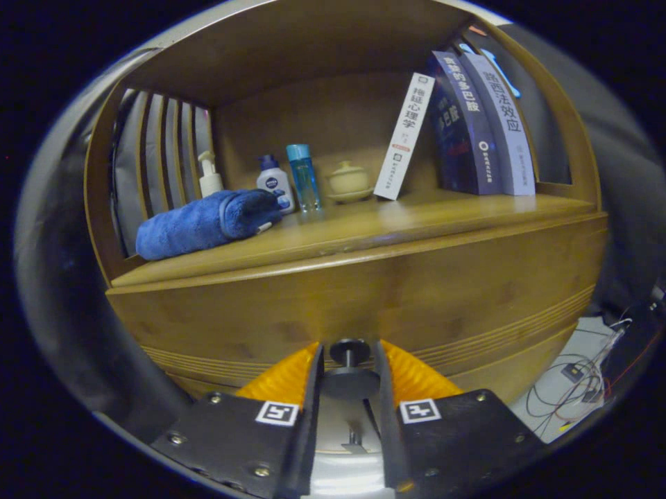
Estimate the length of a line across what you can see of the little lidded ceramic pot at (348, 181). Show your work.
Physical span ≈ 6.8 cm
Edges: (328, 183), (369, 179)
Span in pixels = √((369 - 328)² + (183 - 179)²) = 41 px
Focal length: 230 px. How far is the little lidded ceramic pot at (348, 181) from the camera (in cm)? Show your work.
Depth = focal length · physical span / span in pixels = 230 · 6.8 / 41 = 38.1 cm
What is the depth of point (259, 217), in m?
0.24
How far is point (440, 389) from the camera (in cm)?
7.7
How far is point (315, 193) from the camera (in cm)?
38.0
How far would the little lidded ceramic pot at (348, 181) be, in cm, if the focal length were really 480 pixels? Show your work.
Depth = focal length · physical span / span in pixels = 480 · 6.8 / 41 = 79.6 cm
